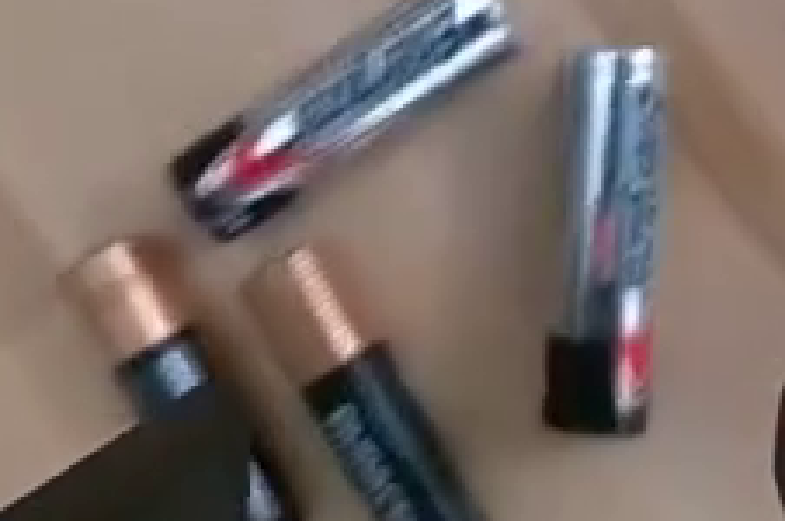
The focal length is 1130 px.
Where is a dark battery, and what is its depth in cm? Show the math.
Position in the image: (369, 411)
Endpoints: (327, 441), (408, 393)
Span in pixels = sqrt((408 - 327)^2 + (441 - 393)^2) = 94 px
True span: about 1.3 cm
Distance from the camera = focal length * true span / span in pixels = 1130 * 1.3 / 94 = 15.6 cm
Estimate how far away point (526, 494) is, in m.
0.159
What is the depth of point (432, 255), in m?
0.159
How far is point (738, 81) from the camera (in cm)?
14.9
